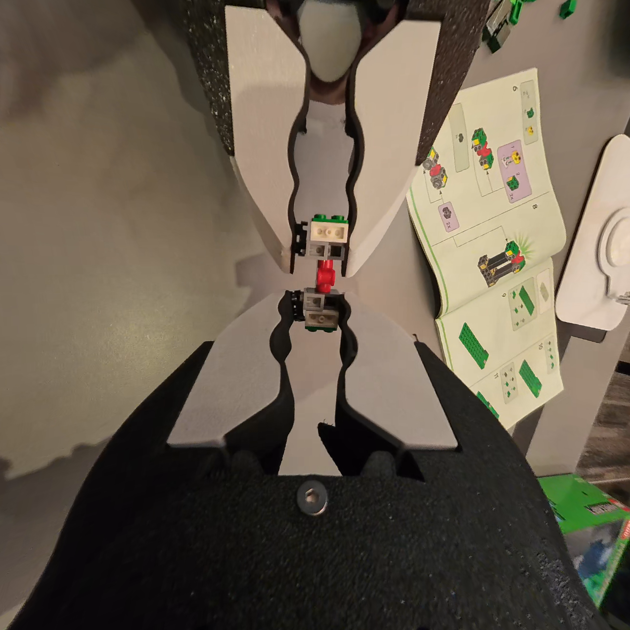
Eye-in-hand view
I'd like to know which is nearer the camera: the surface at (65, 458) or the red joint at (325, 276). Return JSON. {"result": "red joint at (325, 276)"}
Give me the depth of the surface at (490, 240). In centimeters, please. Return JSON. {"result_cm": 26.3}
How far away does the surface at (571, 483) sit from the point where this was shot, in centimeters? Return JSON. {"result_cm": 40.5}
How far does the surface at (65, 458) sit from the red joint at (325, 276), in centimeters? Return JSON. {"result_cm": 22.8}
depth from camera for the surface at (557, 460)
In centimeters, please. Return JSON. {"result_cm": 41.8}
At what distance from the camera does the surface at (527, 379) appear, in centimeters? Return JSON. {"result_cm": 34.6}
